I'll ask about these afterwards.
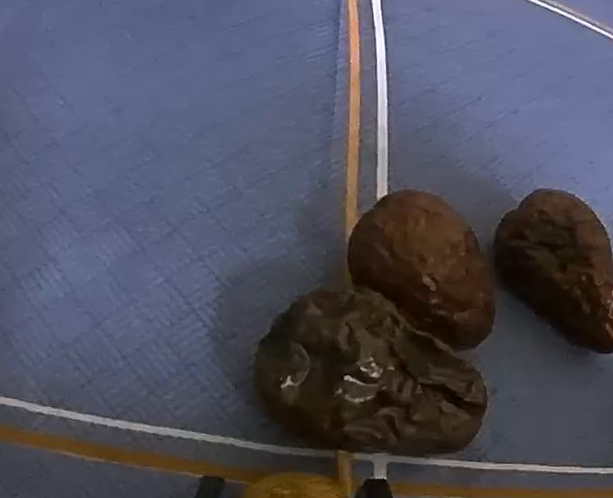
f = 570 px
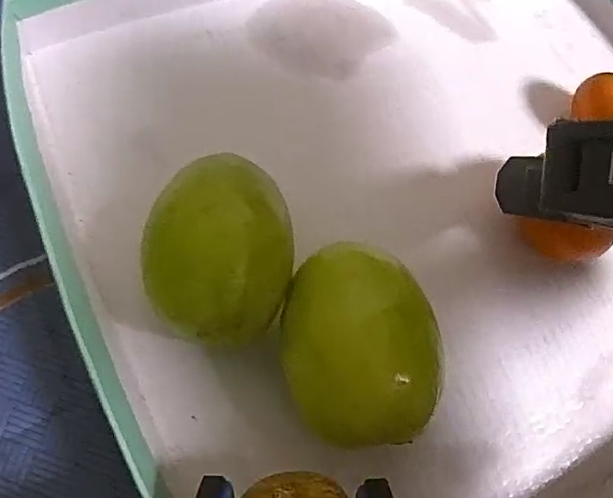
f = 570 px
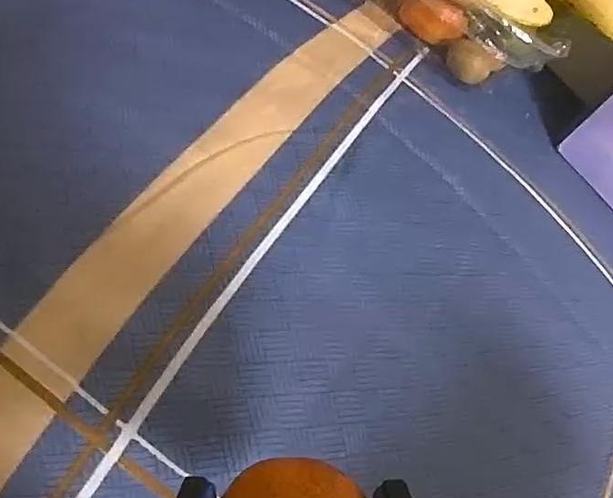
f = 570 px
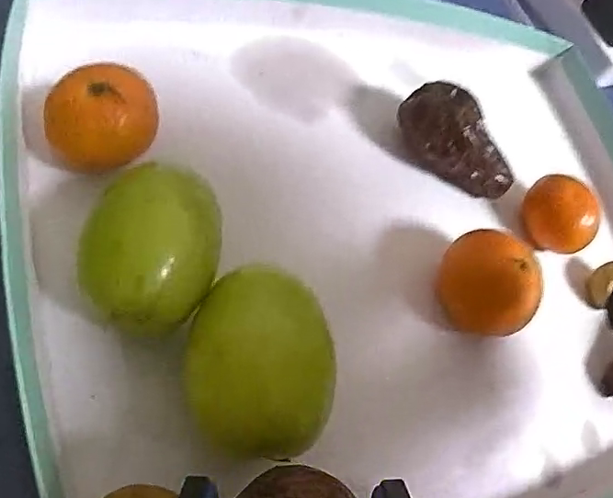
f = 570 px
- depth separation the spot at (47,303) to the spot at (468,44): 133 mm.
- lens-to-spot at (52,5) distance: 185 mm.
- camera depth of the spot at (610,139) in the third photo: 317 mm.
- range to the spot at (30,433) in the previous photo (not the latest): 137 mm.
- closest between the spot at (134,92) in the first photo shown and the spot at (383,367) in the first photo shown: The spot at (383,367) in the first photo shown.
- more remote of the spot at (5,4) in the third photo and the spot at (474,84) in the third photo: The spot at (474,84) in the third photo.
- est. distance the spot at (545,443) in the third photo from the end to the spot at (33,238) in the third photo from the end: 170 mm.
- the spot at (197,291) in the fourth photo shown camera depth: 141 mm.
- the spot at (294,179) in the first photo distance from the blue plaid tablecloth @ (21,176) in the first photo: 80 mm.
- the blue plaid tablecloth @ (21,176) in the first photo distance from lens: 147 mm.
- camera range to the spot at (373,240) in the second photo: 176 mm.
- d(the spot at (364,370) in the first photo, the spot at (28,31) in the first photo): 161 mm.
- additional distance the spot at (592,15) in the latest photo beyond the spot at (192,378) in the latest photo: 211 mm.
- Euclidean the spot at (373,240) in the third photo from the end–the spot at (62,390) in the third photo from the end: 102 mm.
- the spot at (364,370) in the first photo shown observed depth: 117 mm.
